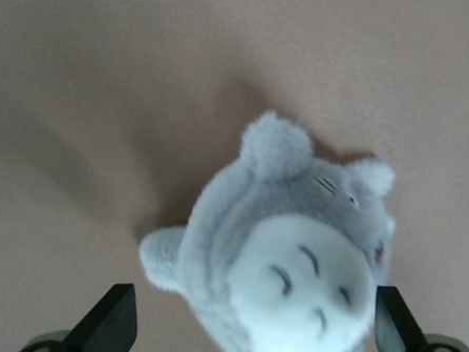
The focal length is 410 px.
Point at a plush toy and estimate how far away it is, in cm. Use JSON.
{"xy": [279, 257], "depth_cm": 13.9}
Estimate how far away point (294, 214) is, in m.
0.145
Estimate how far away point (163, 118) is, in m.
0.176
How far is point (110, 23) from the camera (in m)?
0.161
